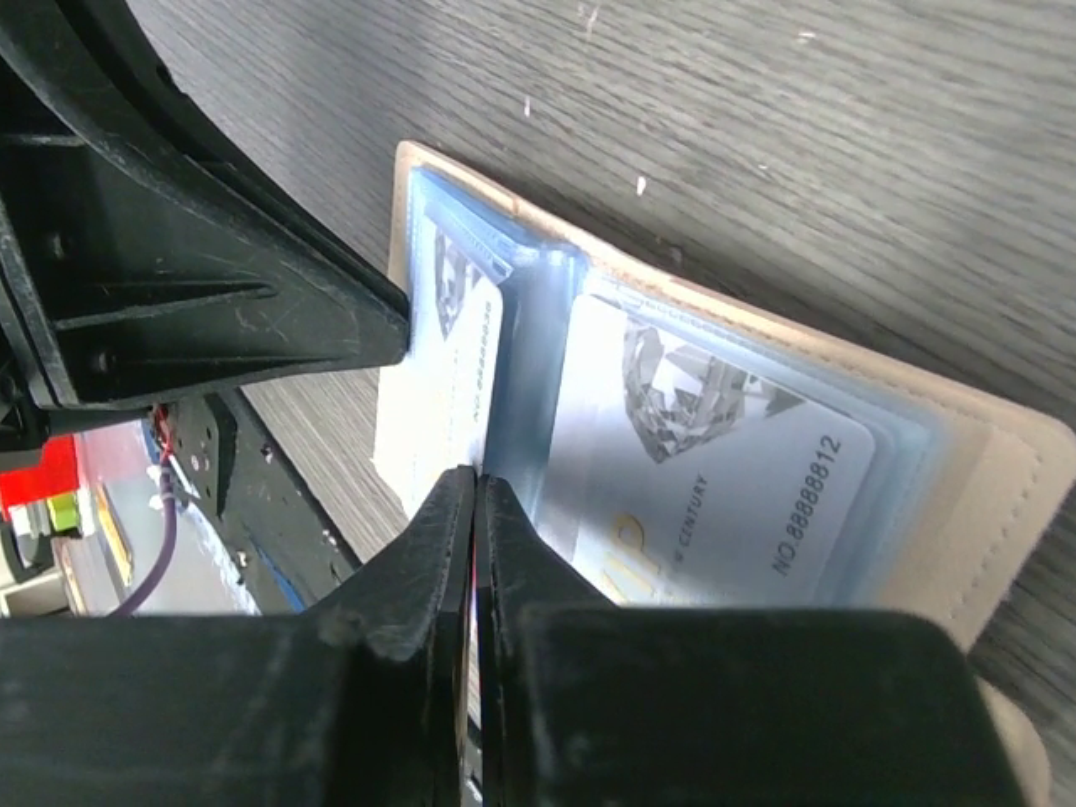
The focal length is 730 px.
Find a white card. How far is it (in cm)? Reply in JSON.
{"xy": [706, 469], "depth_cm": 12.4}
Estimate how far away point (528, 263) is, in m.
0.141
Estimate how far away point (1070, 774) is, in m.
0.100
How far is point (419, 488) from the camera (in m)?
0.192
